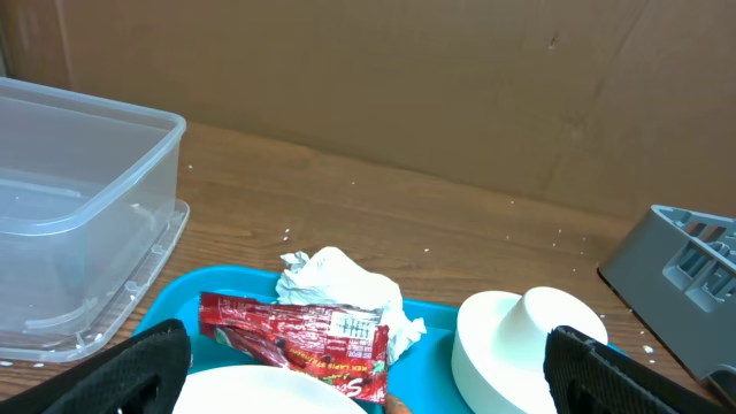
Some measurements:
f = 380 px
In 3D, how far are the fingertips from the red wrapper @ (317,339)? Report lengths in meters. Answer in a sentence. Measured at the fingertips, my distance to the red wrapper @ (317,339) is 0.175 m.
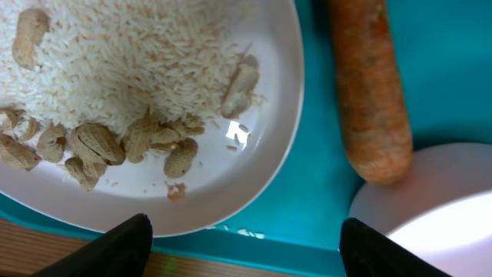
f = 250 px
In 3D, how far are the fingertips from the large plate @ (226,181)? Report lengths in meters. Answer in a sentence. Measured at the fingertips, my distance to the large plate @ (226,181) is 0.053 m.
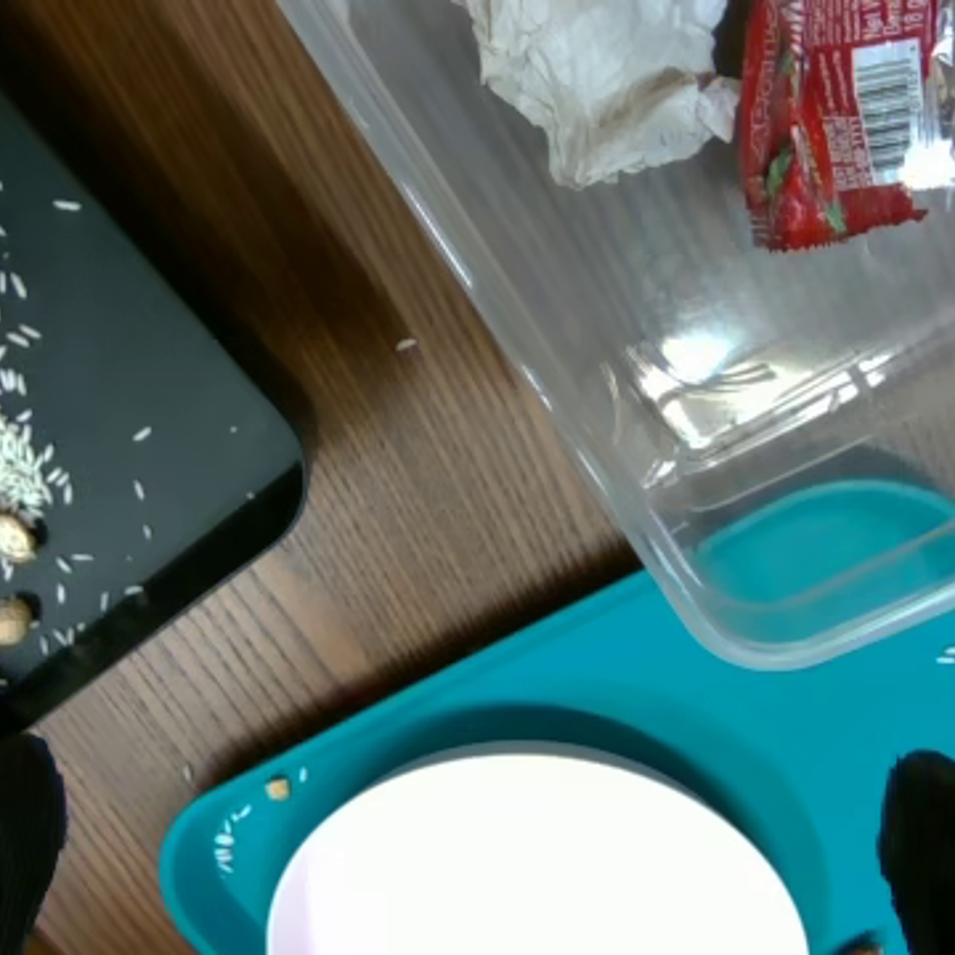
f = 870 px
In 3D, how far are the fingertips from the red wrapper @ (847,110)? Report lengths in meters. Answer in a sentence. Measured at the fingertips, my distance to the red wrapper @ (847,110) is 0.187 m.
